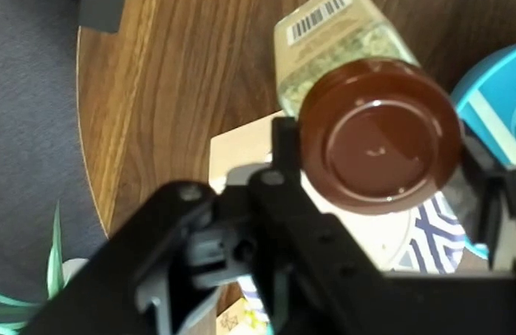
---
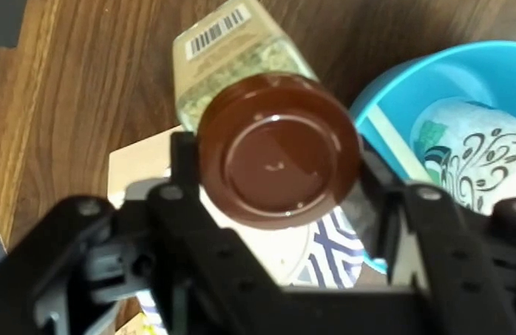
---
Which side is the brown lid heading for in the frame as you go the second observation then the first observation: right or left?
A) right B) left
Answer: A
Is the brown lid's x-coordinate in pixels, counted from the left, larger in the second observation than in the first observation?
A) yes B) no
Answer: B
